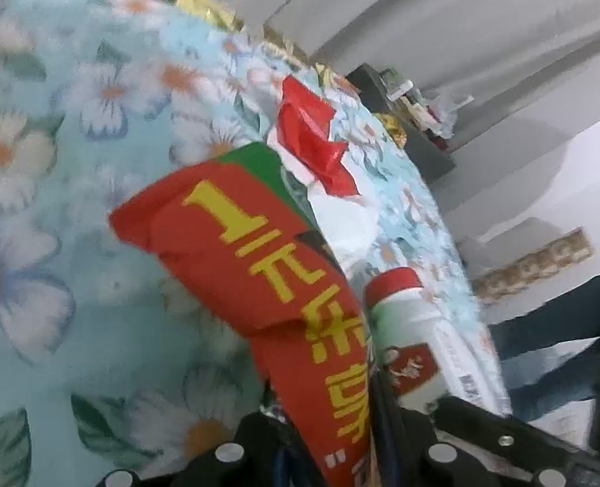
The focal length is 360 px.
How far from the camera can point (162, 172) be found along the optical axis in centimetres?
17.6

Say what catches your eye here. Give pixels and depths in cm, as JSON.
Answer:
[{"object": "red wrapper", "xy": [312, 137], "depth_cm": 27.1}, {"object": "white tissue", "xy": [348, 220], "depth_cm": 27.0}]

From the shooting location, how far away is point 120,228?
89mm

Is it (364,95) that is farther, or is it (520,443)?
(364,95)

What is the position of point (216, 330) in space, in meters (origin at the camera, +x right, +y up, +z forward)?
(-0.036, -0.036, 0.148)

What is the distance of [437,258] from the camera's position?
394 mm

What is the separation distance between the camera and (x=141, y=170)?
0.546 feet

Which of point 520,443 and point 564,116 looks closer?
point 520,443

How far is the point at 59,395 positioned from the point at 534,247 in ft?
6.79

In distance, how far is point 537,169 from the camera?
135.8cm

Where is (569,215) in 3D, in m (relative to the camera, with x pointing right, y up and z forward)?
(1.419, 0.206, 1.551)

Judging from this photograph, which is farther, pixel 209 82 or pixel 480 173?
pixel 480 173

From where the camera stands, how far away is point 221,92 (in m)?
0.25

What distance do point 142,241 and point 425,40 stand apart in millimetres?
1416

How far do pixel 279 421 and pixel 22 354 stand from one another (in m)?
0.09

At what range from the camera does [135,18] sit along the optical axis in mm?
230

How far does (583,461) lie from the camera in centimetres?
9.7

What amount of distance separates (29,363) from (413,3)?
1217mm
